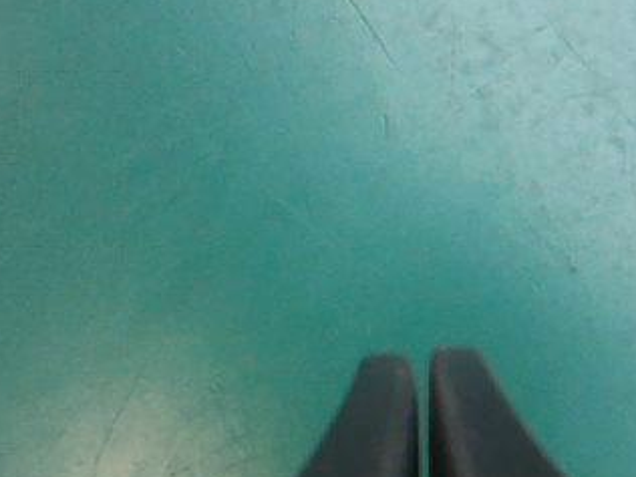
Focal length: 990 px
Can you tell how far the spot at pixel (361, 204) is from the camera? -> Roughly 10.4 inches
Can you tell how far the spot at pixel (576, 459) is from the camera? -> Roughly 10.1 inches
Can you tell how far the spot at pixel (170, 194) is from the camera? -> Roughly 10.8 inches
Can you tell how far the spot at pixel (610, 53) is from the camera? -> Roughly 9.9 inches
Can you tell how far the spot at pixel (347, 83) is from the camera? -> Roughly 10.4 inches
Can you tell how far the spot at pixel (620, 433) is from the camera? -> Roughly 10.0 inches
